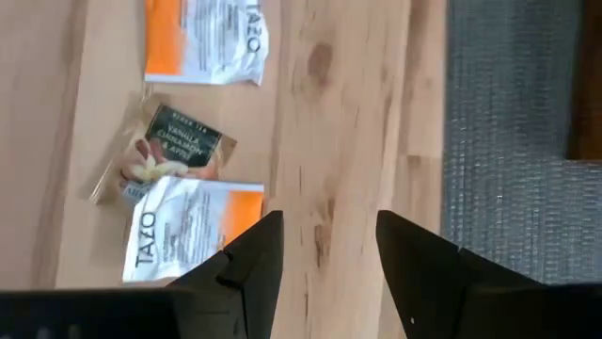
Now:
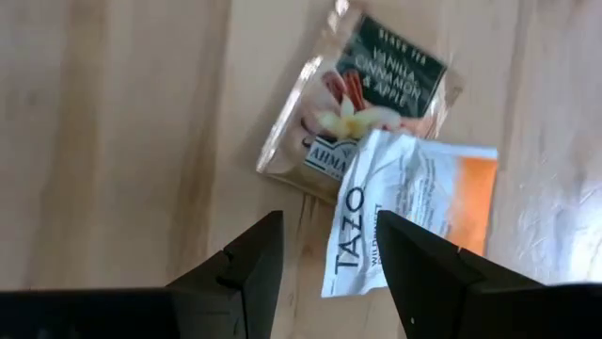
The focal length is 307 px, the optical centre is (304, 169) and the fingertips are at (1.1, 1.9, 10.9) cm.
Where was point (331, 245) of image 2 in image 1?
[130, 249]
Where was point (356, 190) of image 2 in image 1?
[148, 214]
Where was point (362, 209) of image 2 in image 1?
[154, 226]
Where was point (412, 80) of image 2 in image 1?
[196, 143]
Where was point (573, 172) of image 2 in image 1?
[326, 199]
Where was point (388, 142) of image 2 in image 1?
[175, 183]
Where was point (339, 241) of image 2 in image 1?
[138, 246]
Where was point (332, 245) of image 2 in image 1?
[131, 248]
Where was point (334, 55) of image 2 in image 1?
[143, 129]
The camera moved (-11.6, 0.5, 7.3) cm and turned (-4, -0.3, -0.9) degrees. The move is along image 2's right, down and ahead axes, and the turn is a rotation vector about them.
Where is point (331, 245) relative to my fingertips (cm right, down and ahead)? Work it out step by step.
In image 1: (130, 249)
Lens distortion: small
Without the rotation = (130, 249) rotated by (4, 0.3, 0.9) degrees = (134, 224)
Parallax in x = 134 - 331 = -197 px
Pixels from centre = 134 - 304 = -170 px
Depth = (focal length · move right - pixels from centre · move ahead) / parallax = (307 · (-11.6) - (-170) · 7.3) / (-197) = (-3561.2 - (-1241)) / (-197) = -2320.2 / (-197) = 11.8 cm
Right of the camera = (x - centre x) · depth / focal length = (331 - 304) · 11.8 / 307 = 1.0 cm
Down from the camera = (y - centre y) · depth / focal length = (245 - 169) · 11.8 / 307 = 2.9 cm
Offset = (right, down, depth) - fingertips = (1.0, 2.9, 11.8) - (1.1, 1.9, 10.9) = (-0.1, 1.0, 0.9) cm
Between the fingers? maybe
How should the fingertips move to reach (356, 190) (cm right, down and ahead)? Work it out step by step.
In image 1: (148, 214)
Lens distortion: small
Without the rotation = (148, 214) rotated by (4, 0.3, 0.9) degrees = (151, 190)
Parallax in x = 151 - 356 = -205 px
Pixels from centre = 151 - 304 = -153 px
Depth = (focal length · move right - pixels from centre · move ahead) / parallax = (307 · (-11.6) - (-153) · 7.3) / (-205) = (-3561.2 - (-1116.9)) / (-205) = -2444.3 / (-205) = 11.9 cm
Right of the camera = (x - centre x) · depth / focal length = (356 - 304) · 11.9 / 307 = 2.0 cm
Down from the camera = (y - centre y) · depth / focal length = (190 - 169) · 11.9 / 307 = 0.8 cm
Offset = (right, down, depth) - fingertips = (2.0, 0.8, 11.9) - (1.1, 1.9, 10.9) = (0.9, -1.1, 1.0) cm
Between the fingers? maybe
